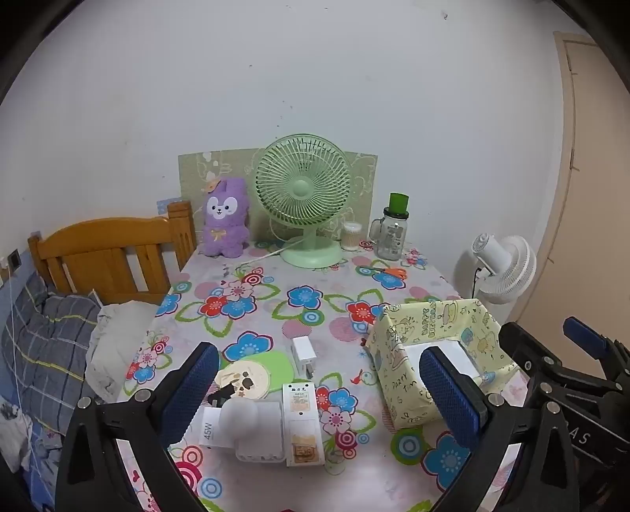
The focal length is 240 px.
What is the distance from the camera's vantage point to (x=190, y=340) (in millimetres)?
378

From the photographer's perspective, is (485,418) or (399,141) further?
(399,141)

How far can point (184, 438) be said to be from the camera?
0.226 m

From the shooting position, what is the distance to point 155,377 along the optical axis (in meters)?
0.298

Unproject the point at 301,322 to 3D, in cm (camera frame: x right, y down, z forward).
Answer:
(-3.0, 8.7, 44.2)

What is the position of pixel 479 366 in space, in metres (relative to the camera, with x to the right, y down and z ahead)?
(0.275, 0.155, 0.325)

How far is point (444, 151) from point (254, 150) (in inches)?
23.95

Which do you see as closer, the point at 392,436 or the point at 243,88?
the point at 392,436

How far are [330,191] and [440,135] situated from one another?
500 mm

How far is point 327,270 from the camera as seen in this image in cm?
60.7

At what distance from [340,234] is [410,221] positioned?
0.843 feet

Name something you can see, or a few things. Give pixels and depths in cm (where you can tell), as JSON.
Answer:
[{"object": "small white plug adapter", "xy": [304, 353], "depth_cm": 33.7}, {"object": "floral tablecloth", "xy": [276, 292], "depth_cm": 51.9}, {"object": "round mirror", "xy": [244, 380]}, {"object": "purple plush", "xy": [225, 217], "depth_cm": 59.4}, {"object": "white remote", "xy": [301, 423], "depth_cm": 25.6}]

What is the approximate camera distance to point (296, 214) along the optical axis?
51.1 cm

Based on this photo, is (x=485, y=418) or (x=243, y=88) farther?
(x=243, y=88)

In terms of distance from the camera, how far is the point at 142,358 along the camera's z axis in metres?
0.321

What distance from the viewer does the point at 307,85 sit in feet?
1.697

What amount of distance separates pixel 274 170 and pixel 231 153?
24.0 centimetres

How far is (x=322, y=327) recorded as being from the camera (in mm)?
436
